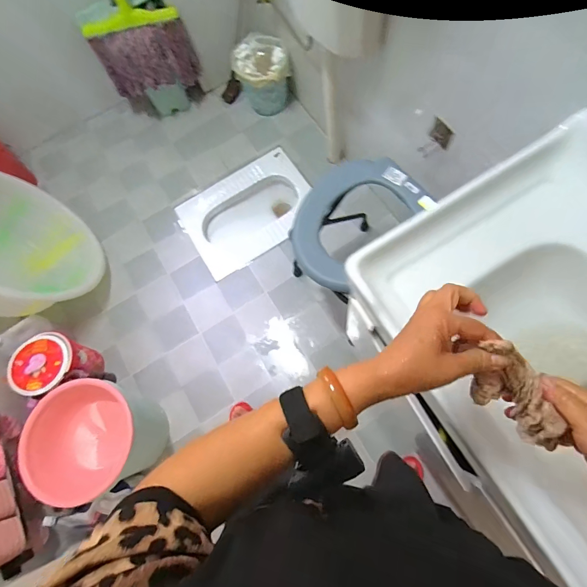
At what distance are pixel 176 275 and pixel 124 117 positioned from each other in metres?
0.95

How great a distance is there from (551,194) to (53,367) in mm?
1444

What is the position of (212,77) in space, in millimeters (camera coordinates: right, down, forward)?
(-393, -1051, 1750)

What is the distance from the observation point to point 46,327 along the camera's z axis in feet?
4.32

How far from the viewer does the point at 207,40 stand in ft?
5.28

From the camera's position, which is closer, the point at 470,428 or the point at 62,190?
the point at 470,428

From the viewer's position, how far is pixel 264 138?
1738 mm

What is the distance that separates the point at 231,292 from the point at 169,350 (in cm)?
34.0

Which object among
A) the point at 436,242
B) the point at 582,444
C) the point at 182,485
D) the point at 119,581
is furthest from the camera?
the point at 436,242

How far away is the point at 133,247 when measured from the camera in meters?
1.58

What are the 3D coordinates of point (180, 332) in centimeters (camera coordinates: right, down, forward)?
(-46.0, 15.6, 145.8)

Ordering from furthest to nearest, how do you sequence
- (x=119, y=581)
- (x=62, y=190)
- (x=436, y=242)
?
(x=62, y=190), (x=436, y=242), (x=119, y=581)

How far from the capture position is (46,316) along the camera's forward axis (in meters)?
1.39

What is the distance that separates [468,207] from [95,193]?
1.70 m

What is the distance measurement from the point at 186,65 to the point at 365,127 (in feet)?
3.06

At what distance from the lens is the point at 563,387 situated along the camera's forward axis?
0.37 m

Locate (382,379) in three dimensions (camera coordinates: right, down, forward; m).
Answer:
(0.078, 0.075, 0.315)

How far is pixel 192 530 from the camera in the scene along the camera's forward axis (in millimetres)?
255

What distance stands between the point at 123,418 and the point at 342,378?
933 mm

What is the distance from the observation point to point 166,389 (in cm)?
139.4

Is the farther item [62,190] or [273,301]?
[62,190]

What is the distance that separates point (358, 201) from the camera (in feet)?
4.99

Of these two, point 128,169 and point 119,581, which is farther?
point 128,169
